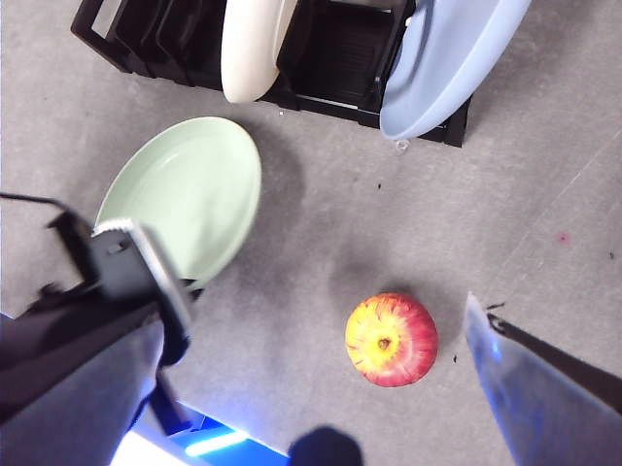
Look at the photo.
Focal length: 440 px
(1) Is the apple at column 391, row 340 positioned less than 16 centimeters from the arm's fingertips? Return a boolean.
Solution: False
